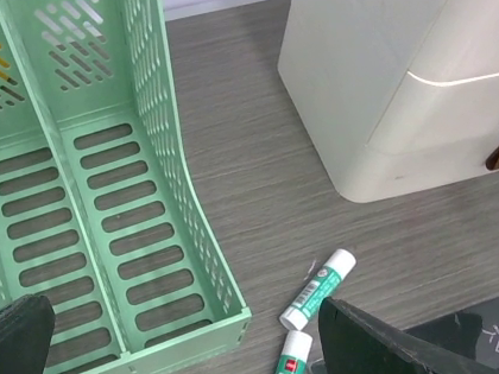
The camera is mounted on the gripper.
Input: Which side of the image centre has room free of the glue stick at pixel (340, 265), right or left?
Output: Left
Input: If the glue stick at pixel (340, 265) were dragged vertically to the bottom of the photo, would the bottom-right quarter contain it?
Output: Yes
